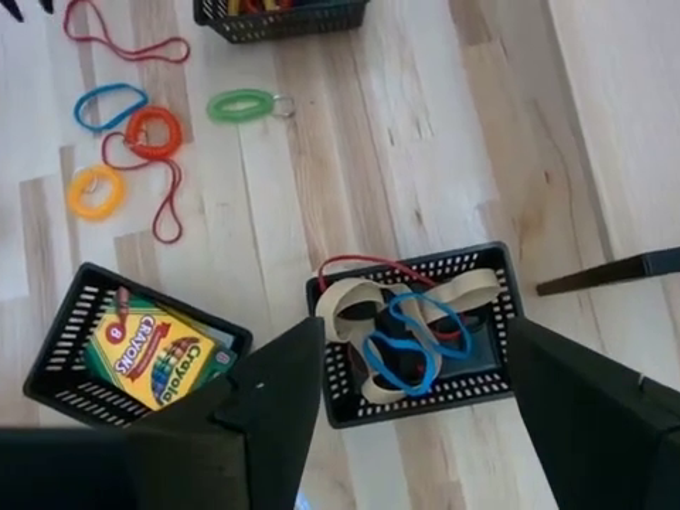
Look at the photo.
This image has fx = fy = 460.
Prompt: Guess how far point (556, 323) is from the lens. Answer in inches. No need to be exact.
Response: 15 in

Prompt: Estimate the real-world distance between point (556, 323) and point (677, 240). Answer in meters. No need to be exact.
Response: 0.16 m

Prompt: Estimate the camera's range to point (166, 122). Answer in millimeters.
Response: 449 mm

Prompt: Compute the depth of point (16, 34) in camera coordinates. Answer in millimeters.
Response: 488 mm

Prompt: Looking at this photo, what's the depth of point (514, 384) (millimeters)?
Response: 98 mm

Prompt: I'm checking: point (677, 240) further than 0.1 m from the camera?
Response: yep

